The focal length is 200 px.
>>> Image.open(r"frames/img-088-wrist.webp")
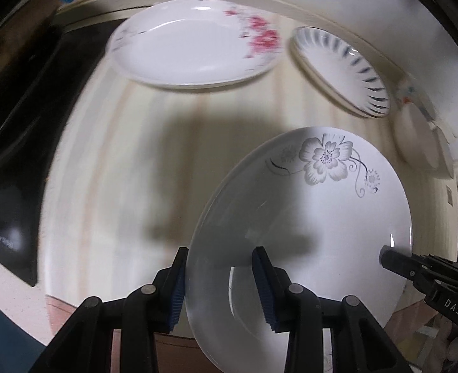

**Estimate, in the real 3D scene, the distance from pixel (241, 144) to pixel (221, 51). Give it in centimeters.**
My estimate is 15.3 centimetres.

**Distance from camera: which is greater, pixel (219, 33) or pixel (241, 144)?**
Pixel (219, 33) is farther.

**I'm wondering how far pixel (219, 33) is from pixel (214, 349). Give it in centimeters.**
Roughly 37.0 centimetres.

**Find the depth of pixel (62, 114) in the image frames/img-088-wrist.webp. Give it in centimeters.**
Around 16.9 centimetres.

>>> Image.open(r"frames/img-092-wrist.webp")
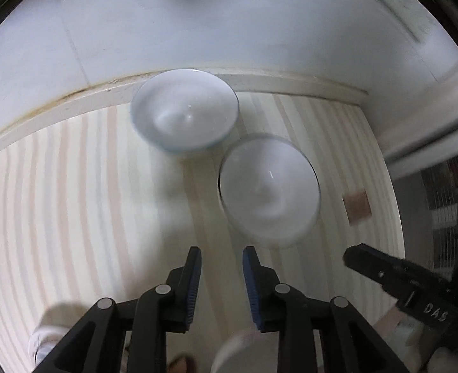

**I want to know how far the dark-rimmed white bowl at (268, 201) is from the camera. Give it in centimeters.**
About 22.6 centimetres from the camera.

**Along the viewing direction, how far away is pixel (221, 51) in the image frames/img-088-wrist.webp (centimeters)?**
22.7 centimetres, roughly.

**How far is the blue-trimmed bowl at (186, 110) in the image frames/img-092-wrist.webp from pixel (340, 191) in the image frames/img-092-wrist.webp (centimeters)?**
Around 27.6 centimetres.

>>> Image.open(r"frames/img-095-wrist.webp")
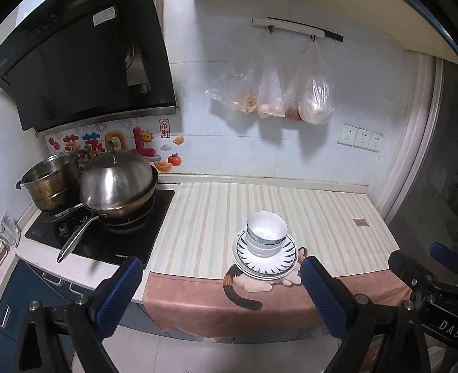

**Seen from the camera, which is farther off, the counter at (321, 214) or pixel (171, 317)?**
Probably the counter at (321, 214).

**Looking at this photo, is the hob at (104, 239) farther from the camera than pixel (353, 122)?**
no

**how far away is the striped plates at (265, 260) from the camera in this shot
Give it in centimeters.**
Somewhere near 53.2 centimetres.

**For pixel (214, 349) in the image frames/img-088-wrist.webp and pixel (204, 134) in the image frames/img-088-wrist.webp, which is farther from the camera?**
Pixel (204, 134) in the image frames/img-088-wrist.webp, it's more distant.

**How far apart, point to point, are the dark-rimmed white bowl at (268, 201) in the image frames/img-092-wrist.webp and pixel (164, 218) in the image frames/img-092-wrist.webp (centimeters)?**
About 12.5 centimetres, straight-line.

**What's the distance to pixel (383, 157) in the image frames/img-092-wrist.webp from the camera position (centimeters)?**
I'd estimate 39.6 centimetres.

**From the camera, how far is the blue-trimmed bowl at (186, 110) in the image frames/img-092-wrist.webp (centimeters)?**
Around 24.5 centimetres.

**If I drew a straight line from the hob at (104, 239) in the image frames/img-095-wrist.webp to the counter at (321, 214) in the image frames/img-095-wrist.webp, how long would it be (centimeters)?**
Close to 85.0 centimetres.

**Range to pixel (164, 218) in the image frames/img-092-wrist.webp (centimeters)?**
21.5 centimetres, roughly.

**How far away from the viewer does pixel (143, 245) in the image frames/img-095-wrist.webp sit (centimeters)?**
About 57.2 centimetres.

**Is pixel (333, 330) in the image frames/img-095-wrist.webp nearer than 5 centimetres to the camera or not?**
no

